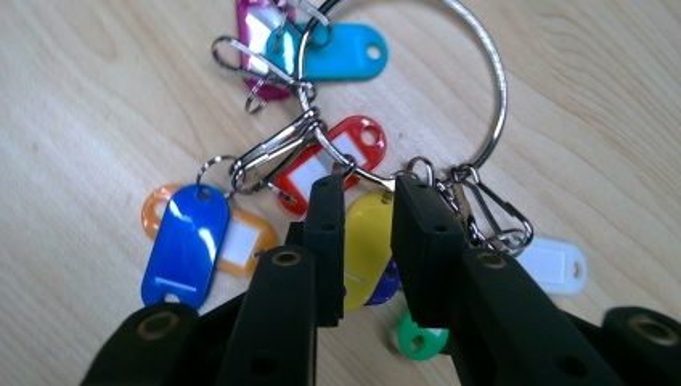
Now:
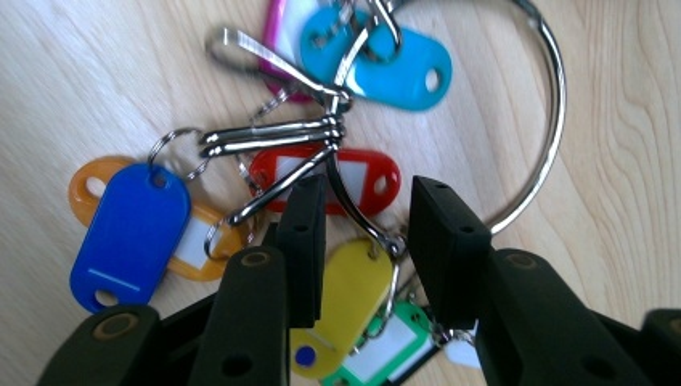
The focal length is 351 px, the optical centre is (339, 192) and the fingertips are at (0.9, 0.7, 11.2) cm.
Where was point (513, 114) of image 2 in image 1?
[452, 57]
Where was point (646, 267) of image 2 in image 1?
[669, 146]
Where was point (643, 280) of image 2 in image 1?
[676, 160]
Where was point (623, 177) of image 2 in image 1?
[582, 73]
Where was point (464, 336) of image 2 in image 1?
[508, 244]
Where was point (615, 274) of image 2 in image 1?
[639, 161]
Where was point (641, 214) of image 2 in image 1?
[624, 99]
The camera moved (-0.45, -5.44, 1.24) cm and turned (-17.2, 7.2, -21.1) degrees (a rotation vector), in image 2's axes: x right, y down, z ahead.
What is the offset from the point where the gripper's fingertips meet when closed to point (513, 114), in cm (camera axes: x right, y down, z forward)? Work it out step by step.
In image 1: (452, 57)
Lens distortion: small
With the camera's turn undone = (452, 57) rotated by (17.2, -7.2, 21.1) degrees = (485, -20)
Disparity in y = -20 - 114 = -134 px
Pixels from centre = -20 - 192 = -212 px
Depth = (focal length · move down - pixels from centre · move ahead) / disparity = (351 · (-5.44) - (-212) · 1.24) / (-134) = (-1909.44 - (-262.88)) / (-134) = -1646.56 / (-134) = 12.3 cm
Right of the camera = (x - centre x) · depth / focal length = (513 - 339) · 12.3 / 351 = 6.1 cm
Down from the camera = (y - centre y) · depth / focal length = (114 - 192) · 12.3 / 351 = -2.7 cm
From the fingertips = (right, down, depth) - fingertips = (6.1, -2.7, 12.3) - (0.9, 0.7, 11.2) = (5.2, -3.4, 1.1) cm
Between the fingers? no
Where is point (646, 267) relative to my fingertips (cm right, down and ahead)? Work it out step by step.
In image 1: (669, 146)
Lens distortion: small
With the camera's turn undone = (669, 146) rotated by (17.2, -7.2, 21.1) degrees = (617, 155)
Disparity in y = 155 - 267 = -112 px
Pixels from centre = 155 - 192 = -37 px
Depth = (focal length · move down - pixels from centre · move ahead) / disparity = (351 · (-5.44) - (-37) · 1.24) / (-112) = (-1909.44 - (-45.88)) / (-112) = -1863.56 / (-112) = 16.6 cm
Right of the camera ≈ 14.7 cm
Down from the camera ≈ 3.6 cm
From the fingertips = (right, down, depth) - fingertips = (14.7, 3.6, 16.6) - (0.9, 0.7, 11.2) = (13.8, 2.9, 5.4) cm
Between the fingers? no
